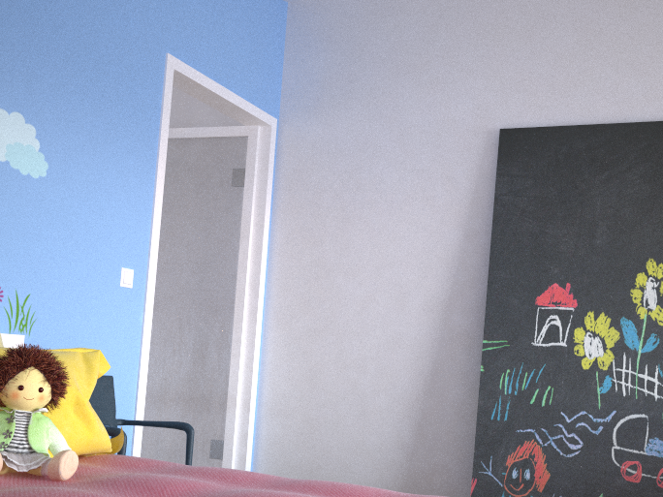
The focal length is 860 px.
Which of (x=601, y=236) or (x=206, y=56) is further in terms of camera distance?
(x=206, y=56)

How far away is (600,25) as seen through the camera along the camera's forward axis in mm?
4225

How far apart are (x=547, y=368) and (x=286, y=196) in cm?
176

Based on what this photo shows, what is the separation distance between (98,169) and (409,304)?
1.72 meters

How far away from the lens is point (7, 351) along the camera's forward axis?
6.93ft

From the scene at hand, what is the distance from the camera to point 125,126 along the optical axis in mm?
3701

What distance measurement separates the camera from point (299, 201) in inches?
188

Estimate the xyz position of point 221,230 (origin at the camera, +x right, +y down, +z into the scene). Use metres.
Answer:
(-0.61, -0.10, 4.83)

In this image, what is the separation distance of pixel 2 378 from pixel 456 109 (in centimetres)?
297

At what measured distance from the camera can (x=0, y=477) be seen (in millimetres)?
1990

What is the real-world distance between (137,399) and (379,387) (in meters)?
1.29

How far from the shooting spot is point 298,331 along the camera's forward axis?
467 cm

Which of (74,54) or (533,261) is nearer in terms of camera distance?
(74,54)

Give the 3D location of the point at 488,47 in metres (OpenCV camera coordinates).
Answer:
(0.81, -1.03, 4.45)

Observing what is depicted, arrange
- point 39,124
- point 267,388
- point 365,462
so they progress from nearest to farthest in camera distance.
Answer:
point 39,124 < point 365,462 < point 267,388

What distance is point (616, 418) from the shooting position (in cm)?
374

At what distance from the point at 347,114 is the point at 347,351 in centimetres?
129

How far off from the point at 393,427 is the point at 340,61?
2.02 meters

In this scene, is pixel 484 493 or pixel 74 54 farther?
pixel 484 493

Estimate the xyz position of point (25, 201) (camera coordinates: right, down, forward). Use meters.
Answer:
(-1.11, -0.17, 3.19)

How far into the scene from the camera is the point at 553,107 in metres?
4.26

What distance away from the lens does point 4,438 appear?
80.8 inches

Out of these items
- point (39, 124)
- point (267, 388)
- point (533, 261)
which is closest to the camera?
point (39, 124)
